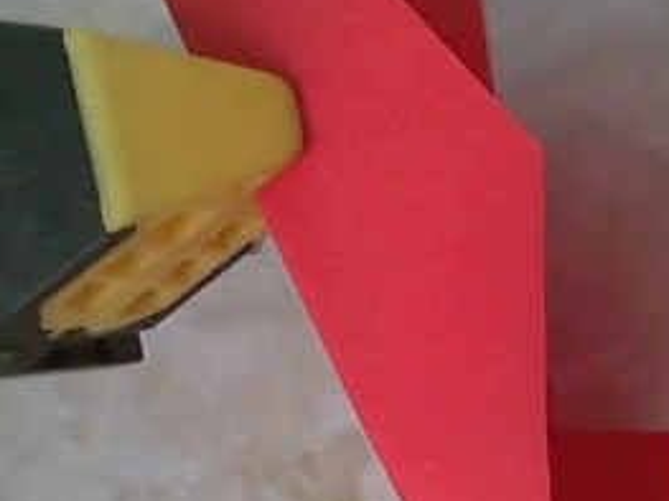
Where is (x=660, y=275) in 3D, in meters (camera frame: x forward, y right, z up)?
(0.227, 0.075, -0.005)

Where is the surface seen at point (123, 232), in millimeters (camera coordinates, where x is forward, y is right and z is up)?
(167, -32, 2)

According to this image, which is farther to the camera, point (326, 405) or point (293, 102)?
point (326, 405)

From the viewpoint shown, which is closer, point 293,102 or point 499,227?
point 499,227

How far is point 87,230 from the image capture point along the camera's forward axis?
0.166 metres

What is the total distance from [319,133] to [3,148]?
49 mm

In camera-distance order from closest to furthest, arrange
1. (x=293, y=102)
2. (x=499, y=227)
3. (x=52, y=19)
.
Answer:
(x=499, y=227) < (x=293, y=102) < (x=52, y=19)

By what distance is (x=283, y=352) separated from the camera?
1.141 ft

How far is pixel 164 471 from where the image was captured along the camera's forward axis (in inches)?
15.54

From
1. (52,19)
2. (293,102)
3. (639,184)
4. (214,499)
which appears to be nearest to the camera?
(293,102)

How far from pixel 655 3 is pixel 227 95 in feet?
0.428

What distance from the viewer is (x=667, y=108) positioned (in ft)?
0.785

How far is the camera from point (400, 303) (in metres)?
0.168

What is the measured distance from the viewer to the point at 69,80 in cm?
16.8

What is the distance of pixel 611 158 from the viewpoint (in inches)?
9.82

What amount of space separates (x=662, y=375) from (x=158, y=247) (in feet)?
0.373

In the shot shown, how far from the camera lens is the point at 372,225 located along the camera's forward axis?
0.563 feet

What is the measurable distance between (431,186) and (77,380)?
0.349 m

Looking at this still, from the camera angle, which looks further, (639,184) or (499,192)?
(639,184)

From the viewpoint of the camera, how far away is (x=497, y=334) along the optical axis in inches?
6.21

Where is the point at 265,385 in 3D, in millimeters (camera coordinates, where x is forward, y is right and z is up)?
(351, -23, -47)

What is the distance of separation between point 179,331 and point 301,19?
248mm

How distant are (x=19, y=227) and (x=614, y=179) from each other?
14.1cm
